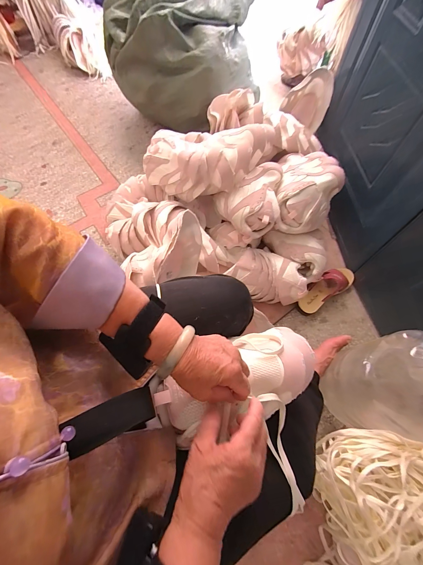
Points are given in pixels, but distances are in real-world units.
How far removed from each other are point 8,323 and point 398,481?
0.664 meters

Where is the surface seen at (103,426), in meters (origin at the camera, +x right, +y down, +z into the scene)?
(-0.094, 0.126, 0.216)

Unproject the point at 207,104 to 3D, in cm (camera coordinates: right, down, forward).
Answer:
(-1.4, -64.1, 89.2)

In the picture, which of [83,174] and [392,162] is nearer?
[392,162]

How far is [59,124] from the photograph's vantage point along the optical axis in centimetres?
121.3

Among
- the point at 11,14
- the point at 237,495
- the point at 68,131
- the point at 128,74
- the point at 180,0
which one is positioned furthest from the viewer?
the point at 11,14

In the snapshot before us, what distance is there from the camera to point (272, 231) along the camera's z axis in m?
0.825

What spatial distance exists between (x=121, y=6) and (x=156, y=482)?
1.309 metres

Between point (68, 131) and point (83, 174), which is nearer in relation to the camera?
point (83, 174)

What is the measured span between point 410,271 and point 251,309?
546mm

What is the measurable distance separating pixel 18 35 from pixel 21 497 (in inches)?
92.42

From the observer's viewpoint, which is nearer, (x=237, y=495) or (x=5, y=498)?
(x=5, y=498)

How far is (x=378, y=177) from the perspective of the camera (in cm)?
69.2

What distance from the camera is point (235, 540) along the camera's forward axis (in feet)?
1.063

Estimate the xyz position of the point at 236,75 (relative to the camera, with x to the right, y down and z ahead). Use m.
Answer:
(0.099, -0.803, 0.962)

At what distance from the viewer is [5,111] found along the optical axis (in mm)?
1246

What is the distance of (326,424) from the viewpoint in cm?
67.2

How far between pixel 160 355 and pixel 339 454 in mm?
456

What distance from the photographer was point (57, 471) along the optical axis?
16.7 cm

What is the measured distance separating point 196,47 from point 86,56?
88.4cm

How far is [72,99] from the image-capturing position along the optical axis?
1.293m

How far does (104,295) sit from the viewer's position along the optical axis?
0.237 metres

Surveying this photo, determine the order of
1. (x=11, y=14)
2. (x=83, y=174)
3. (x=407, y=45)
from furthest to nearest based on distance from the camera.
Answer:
(x=11, y=14)
(x=83, y=174)
(x=407, y=45)
